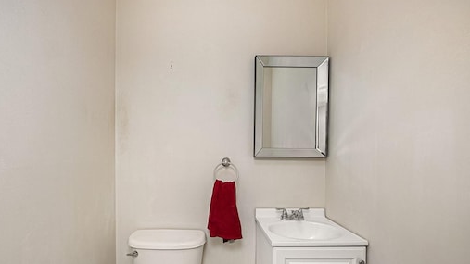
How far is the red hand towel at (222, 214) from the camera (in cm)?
170.6
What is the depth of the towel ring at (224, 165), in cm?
184.2
